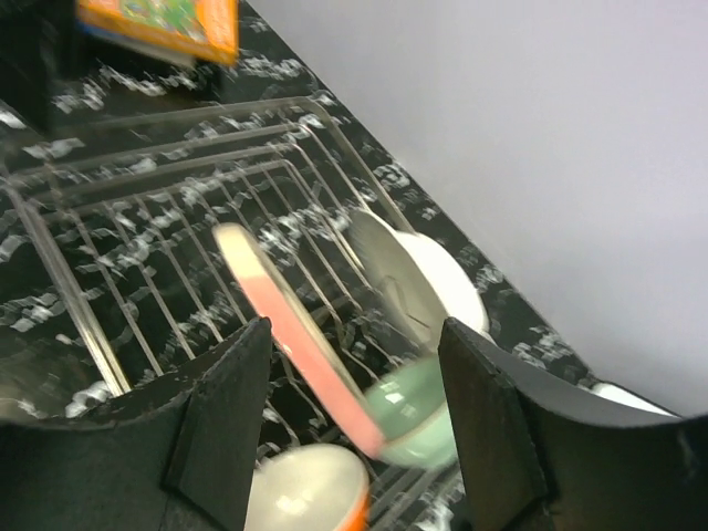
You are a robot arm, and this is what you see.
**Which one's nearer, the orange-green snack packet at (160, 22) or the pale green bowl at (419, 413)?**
the pale green bowl

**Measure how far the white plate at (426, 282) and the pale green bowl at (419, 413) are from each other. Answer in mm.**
approx. 138 mm

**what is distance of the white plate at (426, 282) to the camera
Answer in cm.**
approx. 32.6 cm

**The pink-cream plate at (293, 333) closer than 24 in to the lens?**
yes

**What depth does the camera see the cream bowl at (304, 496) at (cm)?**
approx. 33.5 cm

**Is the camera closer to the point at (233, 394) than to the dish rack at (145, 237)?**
yes

